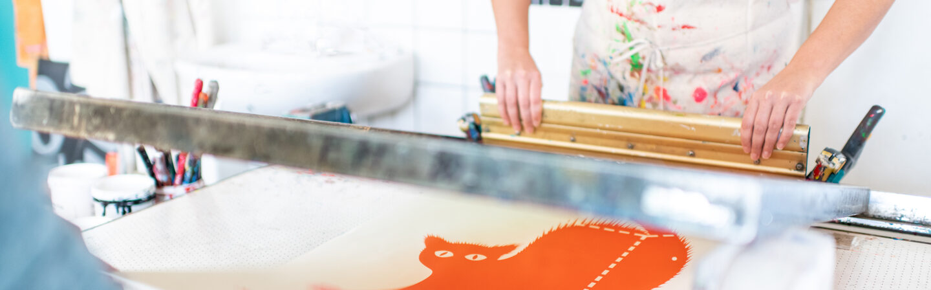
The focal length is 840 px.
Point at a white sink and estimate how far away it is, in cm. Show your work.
Position in the image: (294, 84)
Opposite edges: (179, 95), (412, 73)
Size in the image = sqrt((412 - 179)^2 + (95 - 73)^2) = 234 px
Physical size ≈ 59.3 cm
Depth = focal length * physical size / size in the image = 840 * 59.3 / 234 = 212.9 cm
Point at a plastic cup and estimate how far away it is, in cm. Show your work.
Position in the image: (74, 188)
Opposite edges: (59, 215), (88, 163)
Size in the image = sqrt((88 - 59)^2 + (215 - 163)^2) = 60 px
Physical size ≈ 11.4 cm
Depth = focal length * physical size / size in the image = 840 * 11.4 / 60 = 159.6 cm
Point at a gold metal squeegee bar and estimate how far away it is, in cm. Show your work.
Position in the image: (644, 136)
Opposite edges: (482, 120), (806, 153)
Size in the image = sqrt((806 - 482)^2 + (153 - 120)^2) = 326 px
Physical size ≈ 49.9 cm
Depth = focal length * physical size / size in the image = 840 * 49.9 / 326 = 128.6 cm
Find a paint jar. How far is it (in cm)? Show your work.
Position in the image: (123, 195)
Opposite edges: (94, 200), (154, 188)
Size in the image = sqrt((154 - 94)^2 + (200 - 188)^2) = 61 px
Physical size ≈ 10.6 cm
Depth = focal length * physical size / size in the image = 840 * 10.6 / 61 = 146.0 cm
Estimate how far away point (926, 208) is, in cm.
118.8
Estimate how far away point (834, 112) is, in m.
1.94
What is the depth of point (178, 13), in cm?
241.3
